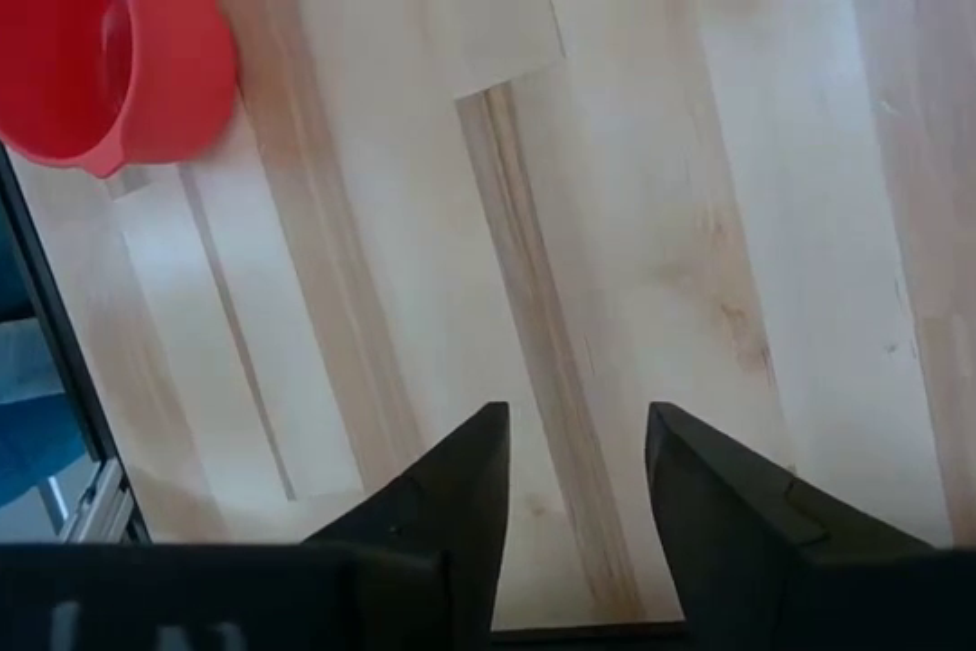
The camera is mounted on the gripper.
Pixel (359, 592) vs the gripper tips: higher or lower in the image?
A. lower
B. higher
A
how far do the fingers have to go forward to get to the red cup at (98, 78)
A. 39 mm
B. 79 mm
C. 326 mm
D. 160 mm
D
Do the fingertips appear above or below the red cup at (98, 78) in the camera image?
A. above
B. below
B
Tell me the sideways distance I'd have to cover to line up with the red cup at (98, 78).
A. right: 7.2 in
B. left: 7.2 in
B
